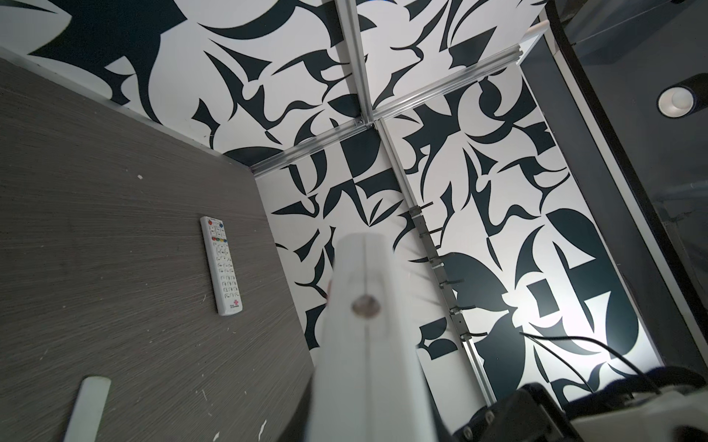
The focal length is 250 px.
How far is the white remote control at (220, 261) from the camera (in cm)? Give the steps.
Physical size ≈ 18.2 cm
Edge pixels: (212, 217), (231, 314)
Apparent size = √((231 - 212)² + (314 - 217)²) = 99 px
Distance = focal length × physical size / apparent size = 250 × 18.2 / 99 = 46.0 cm
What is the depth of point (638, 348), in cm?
70.9
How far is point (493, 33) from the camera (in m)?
0.688
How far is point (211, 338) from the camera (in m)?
0.416
